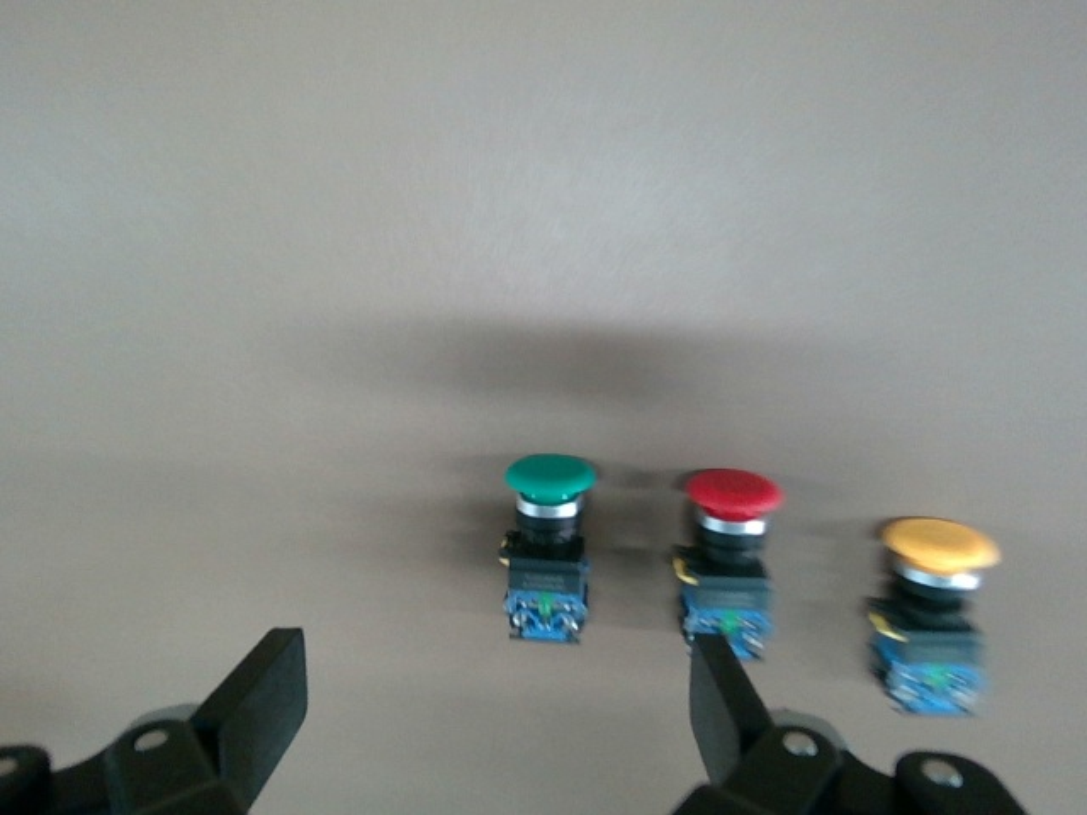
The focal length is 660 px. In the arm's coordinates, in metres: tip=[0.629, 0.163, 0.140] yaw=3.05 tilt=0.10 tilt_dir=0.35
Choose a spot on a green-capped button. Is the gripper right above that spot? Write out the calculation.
Green-capped button: at (549, 479)
Spot straight below the gripper: (544, 509)
Error right in the picture ≈ 0.002 m
Error up in the picture ≈ 0.012 m
Picture right, in the arm's axes = (cos(yaw), sin(yaw)) = (cos(3.05), sin(3.05)) = (-0.996, 0.091)
Picture up, in the arm's axes = (-sin(yaw), cos(yaw)) = (-0.091, -0.996)
Move = error right × picture right + error up × picture up = 0.002 × (-0.996, 0.091) + 0.012 × (-0.091, -0.996) = (-0.003, -0.012) m
Target = tip + move = (0.629, 0.163) + (-0.003, -0.012) = (0.626, 0.151) m
Distance to move = √((-0.003)² + (-0.012)²) = 0.012 m
Lined up (within 0.02 m)? 0.012 < 0.02, so yes
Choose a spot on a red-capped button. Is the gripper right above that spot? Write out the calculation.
Red-capped button: at (726, 493)
Spot straight below the gripper: (544, 509)
Error right in the picture ≈ 0.076 m
Error up in the picture ≈ 0.006 m
Picture right, in the arm's axes = (cos(yaw), sin(yaw)) = (cos(3.05), sin(3.05)) = (-0.996, 0.091)
Picture up, in the arm's axes = (-sin(yaw), cos(yaw)) = (-0.091, -0.996)
Move = error right × picture right + error up × picture up = 0.076 × (-0.996, 0.091) + 0.006 × (-0.091, -0.996) = (-0.076, 0.001) m
Target = tip + move = (0.629, 0.163) + (-0.076, 0.001) = (0.553, 0.164) m
Distance to move = √((-0.076)² + 0.001²) = 0.076 m
Lined up (within 0.02 m)? 0.076 ≥ 0.02, so no
